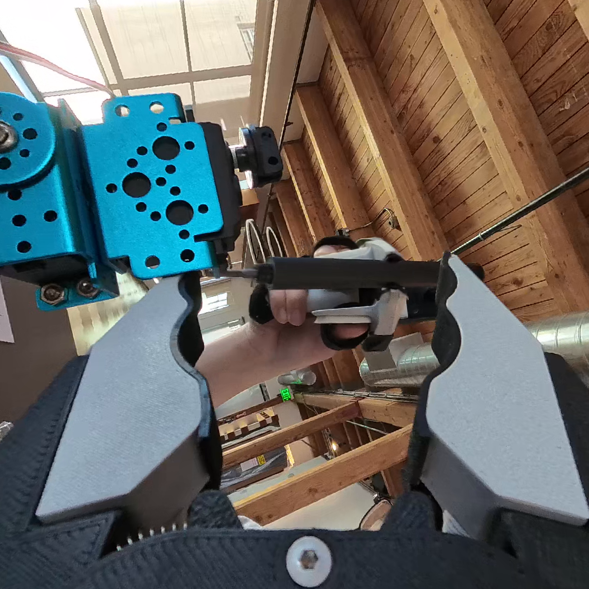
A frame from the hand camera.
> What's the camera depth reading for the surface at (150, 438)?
2.9 in.
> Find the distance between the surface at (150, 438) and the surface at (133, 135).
Around 3.6 in, point to point.
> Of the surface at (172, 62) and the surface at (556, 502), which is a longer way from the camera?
My answer is the surface at (172, 62).
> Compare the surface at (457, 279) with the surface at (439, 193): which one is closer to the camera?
It's the surface at (457, 279).
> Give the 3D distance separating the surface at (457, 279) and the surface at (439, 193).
I'd say 134.5 in.
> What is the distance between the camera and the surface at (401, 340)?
It's about 134.8 in away.
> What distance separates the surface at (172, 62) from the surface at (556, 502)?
Estimated: 203.0 in.
